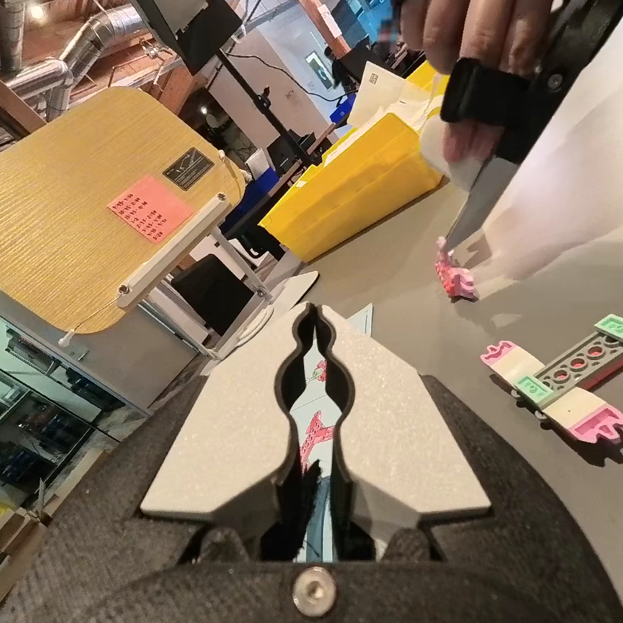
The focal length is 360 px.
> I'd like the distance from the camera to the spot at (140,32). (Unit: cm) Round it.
approximately 426 cm
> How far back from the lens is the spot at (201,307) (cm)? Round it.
approximately 300 cm
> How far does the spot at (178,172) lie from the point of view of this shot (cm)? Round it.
approximately 55 cm
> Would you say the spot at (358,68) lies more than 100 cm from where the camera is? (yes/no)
yes
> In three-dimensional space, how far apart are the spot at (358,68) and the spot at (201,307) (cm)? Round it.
approximately 196 cm
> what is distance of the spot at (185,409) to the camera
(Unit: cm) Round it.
approximately 8 cm
